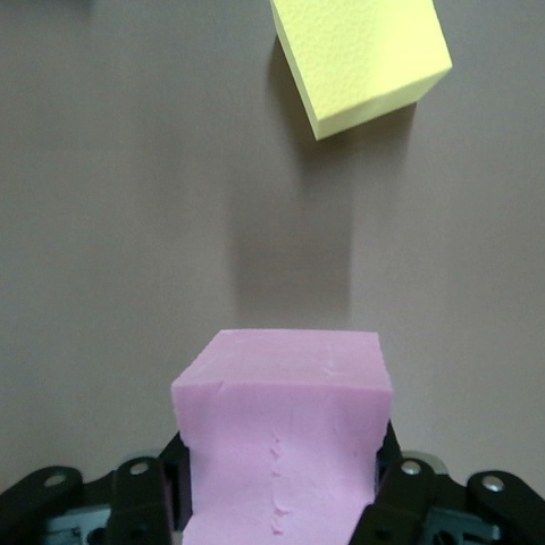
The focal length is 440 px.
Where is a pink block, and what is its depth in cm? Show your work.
Pixel: (283, 409)
Edges: (182, 437), (383, 437)
Size in the image = 383 - 182 = 201 px
Real size ≈ 5.9 cm
Distance from the camera = focal length · real size / size in the image = 440 · 5.9 / 201 = 12.9 cm
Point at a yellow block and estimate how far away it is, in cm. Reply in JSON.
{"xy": [366, 57], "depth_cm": 18.0}
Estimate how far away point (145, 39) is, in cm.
23.5
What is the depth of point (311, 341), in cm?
16.0
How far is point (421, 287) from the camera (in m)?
0.260
